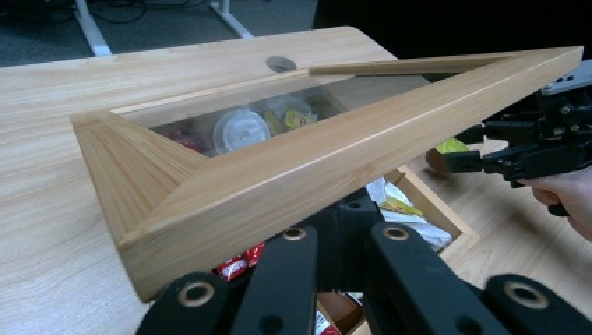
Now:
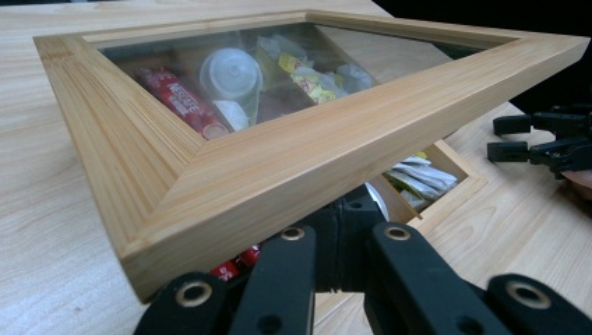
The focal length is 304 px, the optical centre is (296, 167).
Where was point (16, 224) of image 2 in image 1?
[48, 283]
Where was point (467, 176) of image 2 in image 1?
[461, 233]
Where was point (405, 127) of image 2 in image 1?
moved
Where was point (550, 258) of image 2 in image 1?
hidden
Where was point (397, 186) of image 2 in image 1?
hidden
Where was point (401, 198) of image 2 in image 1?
hidden
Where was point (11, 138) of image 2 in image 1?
[42, 197]
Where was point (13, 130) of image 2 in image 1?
[44, 189]
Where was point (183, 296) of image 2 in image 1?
on the gripper
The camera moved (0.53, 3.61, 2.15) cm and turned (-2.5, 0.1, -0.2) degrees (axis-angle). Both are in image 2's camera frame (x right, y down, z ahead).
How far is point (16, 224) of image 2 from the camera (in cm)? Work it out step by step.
Same point in image 1: (48, 283)
Lens distortion: small
Corrected for the turn = (48, 283) rotated by (2.5, -0.1, 0.2) degrees = (51, 267)
Shift in y = 267 - 224 = 43 px
Pixels from centre = 267 - 167 = 100 px
Depth = (focal length * move down - pixels from centre * move ahead) / shift = (304 * 3.61 - 100 * 2.15) / 43 = (1097.44 - 215) / 43 = 882.44 / 43 = 20.5 cm
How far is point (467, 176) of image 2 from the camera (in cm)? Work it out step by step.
Same point in image 1: (461, 233)
Lens distortion: small
Corrected for the turn = (461, 233) rotated by (2.5, -0.1, 0.2) degrees = (459, 220)
Shift in y = 220 - 176 = 44 px
Pixels from centre = 220 - 167 = 53 px
Depth = (focal length * move down - pixels from centre * move ahead) / shift = (304 * 3.61 - 53 * 2.15) / 44 = (1097.44 - 113.95) / 44 = 983.49 / 44 = 22.4 cm
